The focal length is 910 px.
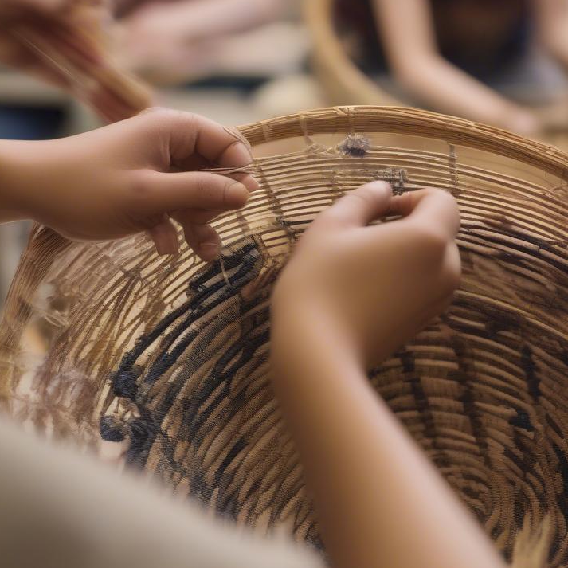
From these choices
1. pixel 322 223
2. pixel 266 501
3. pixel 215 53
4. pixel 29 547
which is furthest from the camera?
pixel 215 53

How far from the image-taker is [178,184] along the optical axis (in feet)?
1.56

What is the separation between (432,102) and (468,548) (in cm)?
98

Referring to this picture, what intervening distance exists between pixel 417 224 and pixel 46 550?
0.84 ft

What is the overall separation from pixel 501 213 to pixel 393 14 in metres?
0.79

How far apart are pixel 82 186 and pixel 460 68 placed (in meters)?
1.05

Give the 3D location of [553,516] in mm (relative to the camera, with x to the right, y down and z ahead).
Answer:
(179, 154, 599)

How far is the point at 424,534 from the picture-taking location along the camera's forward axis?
1.00 feet

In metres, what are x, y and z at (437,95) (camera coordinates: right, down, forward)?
(0.21, -0.25, 1.21)

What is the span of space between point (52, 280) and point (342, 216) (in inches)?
7.8

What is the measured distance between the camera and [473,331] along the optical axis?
625mm

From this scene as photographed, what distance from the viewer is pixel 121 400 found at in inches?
22.3

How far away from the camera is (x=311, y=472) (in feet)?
1.13

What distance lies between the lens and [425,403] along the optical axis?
66 cm

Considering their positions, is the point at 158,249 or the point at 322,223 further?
the point at 158,249

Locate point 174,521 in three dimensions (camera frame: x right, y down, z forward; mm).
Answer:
(-27, 59, 226)

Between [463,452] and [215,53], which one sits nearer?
[463,452]

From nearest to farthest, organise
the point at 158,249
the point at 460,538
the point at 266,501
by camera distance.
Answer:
the point at 460,538 < the point at 158,249 < the point at 266,501

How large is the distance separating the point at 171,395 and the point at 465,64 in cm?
99

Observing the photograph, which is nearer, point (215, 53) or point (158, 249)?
point (158, 249)

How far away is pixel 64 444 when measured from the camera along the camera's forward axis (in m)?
0.50

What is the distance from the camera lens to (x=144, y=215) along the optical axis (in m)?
0.49

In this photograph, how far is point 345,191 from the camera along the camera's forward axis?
0.58 m
